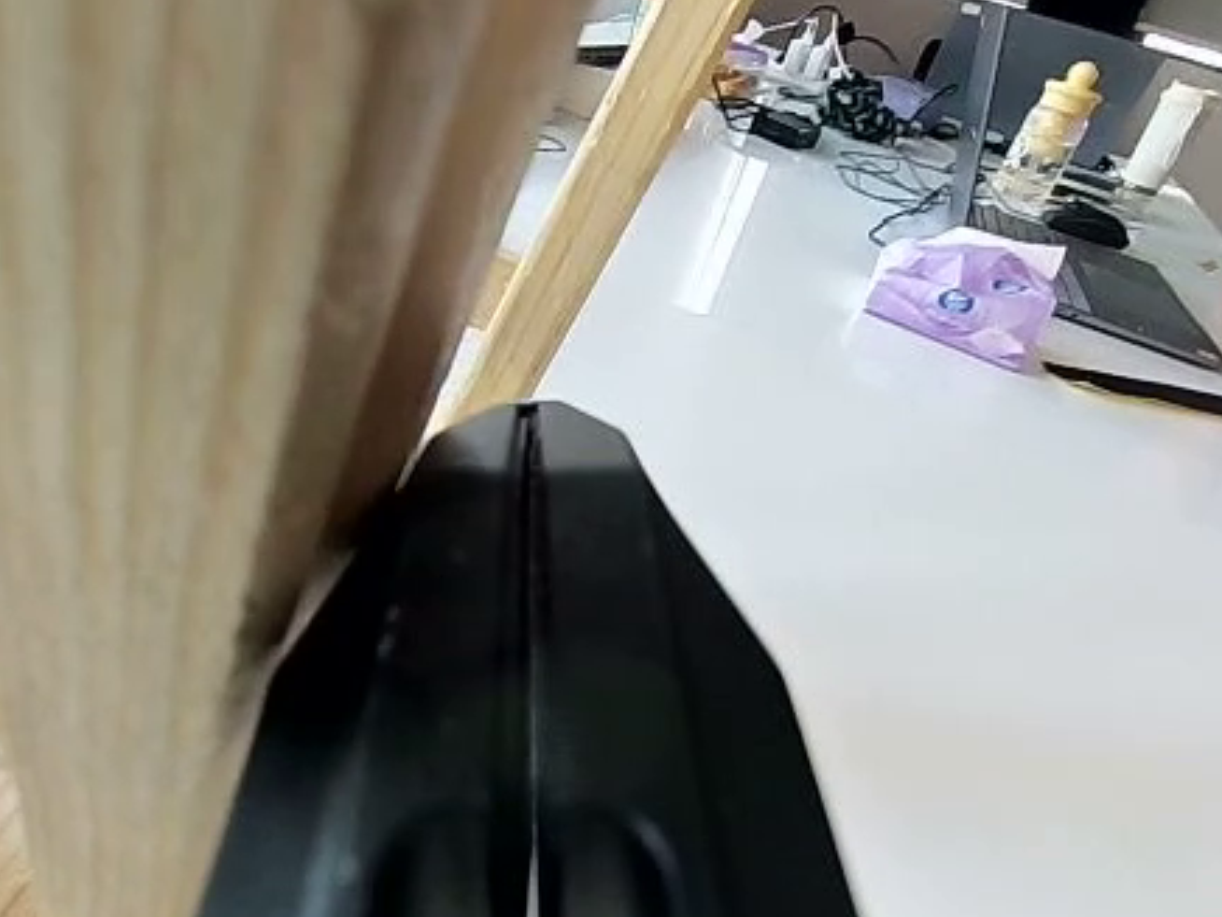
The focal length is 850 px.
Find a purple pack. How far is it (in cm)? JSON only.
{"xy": [962, 287], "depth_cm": 64.8}
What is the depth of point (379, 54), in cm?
4.6
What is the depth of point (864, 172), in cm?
111.7
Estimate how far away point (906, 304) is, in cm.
66.9
